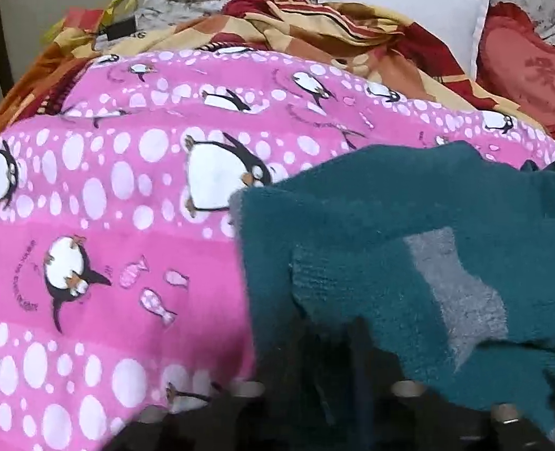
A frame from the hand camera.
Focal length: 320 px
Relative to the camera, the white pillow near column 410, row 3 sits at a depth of 20.1 in.
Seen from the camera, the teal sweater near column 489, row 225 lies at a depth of 6.3 in.
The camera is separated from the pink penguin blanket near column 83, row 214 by 7.0 in.
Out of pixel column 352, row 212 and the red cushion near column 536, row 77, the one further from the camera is the red cushion near column 536, row 77.
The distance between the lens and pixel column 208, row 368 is 5.6 in.
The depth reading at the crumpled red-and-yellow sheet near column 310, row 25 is 19.2 in.
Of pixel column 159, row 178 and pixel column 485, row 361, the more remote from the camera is pixel column 159, row 178.
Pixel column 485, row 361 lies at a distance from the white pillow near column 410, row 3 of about 26.7 in.
